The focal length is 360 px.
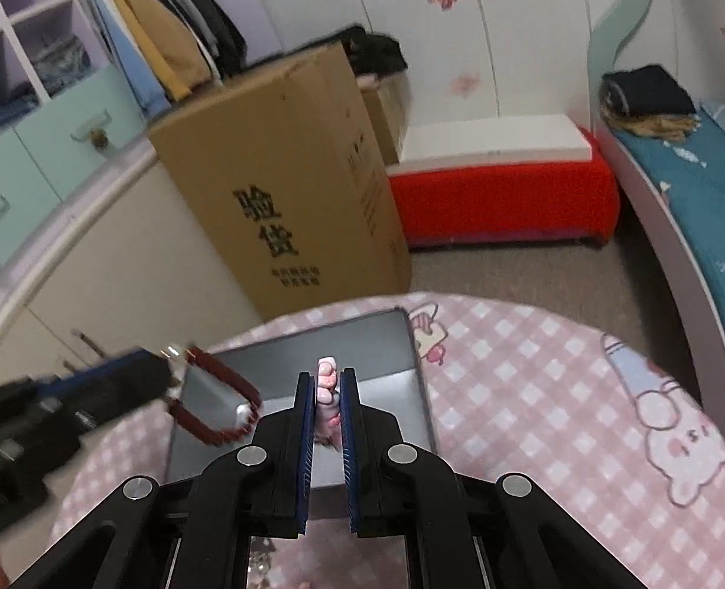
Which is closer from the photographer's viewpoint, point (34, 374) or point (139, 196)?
point (34, 374)

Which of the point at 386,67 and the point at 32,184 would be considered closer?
the point at 32,184

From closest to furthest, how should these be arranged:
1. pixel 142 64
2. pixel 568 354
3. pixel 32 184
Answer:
pixel 568 354
pixel 32 184
pixel 142 64

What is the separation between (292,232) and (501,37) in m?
0.998

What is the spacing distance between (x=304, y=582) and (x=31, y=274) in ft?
2.573

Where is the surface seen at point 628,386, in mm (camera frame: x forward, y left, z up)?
(185, -174, -58)

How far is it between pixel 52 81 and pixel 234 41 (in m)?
0.654

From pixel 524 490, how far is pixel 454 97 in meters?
1.398

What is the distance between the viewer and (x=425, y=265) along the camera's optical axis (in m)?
1.326

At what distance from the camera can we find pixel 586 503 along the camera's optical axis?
0.150 m

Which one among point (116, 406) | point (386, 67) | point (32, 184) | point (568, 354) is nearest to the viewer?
point (116, 406)

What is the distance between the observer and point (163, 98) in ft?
2.564

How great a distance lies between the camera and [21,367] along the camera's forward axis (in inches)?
17.83

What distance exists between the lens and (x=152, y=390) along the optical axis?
11.5 cm

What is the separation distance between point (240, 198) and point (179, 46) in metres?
0.529

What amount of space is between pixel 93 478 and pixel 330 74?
2.732 feet

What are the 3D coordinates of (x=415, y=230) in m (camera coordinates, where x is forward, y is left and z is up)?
(1.247, -0.186, 0.220)

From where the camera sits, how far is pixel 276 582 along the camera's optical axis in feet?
0.534

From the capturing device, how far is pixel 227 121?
660 mm

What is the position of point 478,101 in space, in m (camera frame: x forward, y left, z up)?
(1.177, -0.448, 0.712)

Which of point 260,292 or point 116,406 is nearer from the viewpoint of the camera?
point 116,406

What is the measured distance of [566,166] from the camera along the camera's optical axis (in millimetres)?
943

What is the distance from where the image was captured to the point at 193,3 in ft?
2.676
